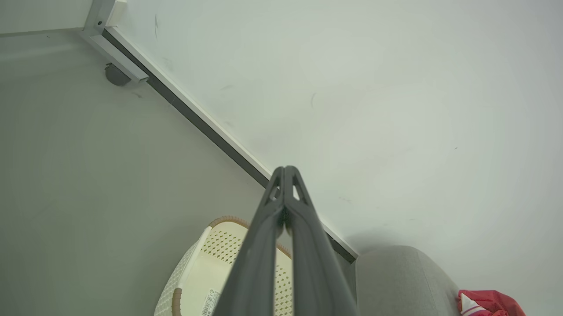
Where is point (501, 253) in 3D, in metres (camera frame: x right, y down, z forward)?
(0.844, 0.326, 0.775)

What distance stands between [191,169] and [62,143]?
274mm

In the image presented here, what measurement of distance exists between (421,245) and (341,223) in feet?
1.077

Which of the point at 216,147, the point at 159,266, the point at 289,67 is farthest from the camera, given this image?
the point at 216,147

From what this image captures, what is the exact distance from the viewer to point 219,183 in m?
0.649

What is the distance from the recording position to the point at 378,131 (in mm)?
617

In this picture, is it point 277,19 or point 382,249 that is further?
point 382,249

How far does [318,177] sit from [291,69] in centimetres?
35.6

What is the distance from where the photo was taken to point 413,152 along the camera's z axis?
0.636 meters

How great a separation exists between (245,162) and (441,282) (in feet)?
2.320

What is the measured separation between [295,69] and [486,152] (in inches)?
23.75

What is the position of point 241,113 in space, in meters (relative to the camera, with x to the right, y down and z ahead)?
(-0.124, -0.171, 0.653)

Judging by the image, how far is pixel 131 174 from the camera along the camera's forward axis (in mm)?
482

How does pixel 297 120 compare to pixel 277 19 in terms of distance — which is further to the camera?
pixel 297 120

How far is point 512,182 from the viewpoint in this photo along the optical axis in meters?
0.635

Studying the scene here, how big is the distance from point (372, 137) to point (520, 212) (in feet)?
1.948

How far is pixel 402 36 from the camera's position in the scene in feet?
1.603

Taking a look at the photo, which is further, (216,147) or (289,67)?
(216,147)

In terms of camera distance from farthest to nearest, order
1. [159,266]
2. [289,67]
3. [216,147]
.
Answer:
[216,147], [289,67], [159,266]

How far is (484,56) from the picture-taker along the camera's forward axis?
0.482 metres

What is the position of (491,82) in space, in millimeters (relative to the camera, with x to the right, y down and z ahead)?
(526, -217, 508)

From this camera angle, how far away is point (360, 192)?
0.739 m

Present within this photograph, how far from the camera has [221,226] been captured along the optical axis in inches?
17.86
